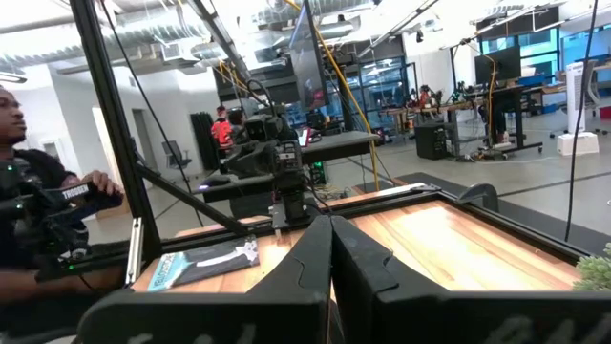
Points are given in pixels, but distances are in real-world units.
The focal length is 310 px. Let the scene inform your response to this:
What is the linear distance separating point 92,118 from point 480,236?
5.758 metres

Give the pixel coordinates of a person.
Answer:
[11,120]

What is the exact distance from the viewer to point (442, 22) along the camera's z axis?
5.014 metres

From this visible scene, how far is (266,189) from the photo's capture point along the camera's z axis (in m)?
1.195

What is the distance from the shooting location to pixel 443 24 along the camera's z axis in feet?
16.395

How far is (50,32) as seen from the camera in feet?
12.806

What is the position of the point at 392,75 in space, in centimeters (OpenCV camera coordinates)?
(155.2, -171.1, 533.2)

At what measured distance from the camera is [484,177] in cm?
356.4

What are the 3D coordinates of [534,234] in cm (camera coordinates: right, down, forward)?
(37.4, 9.8, 49.6)

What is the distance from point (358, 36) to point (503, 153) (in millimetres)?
2824

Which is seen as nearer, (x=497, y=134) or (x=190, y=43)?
(x=497, y=134)

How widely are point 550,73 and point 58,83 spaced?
24.487 feet

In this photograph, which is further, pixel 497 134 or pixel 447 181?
pixel 497 134

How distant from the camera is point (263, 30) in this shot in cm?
476.2

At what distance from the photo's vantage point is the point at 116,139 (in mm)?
688

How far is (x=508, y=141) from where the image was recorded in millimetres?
4182

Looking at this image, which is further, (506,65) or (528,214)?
(506,65)

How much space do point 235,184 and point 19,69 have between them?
4837mm
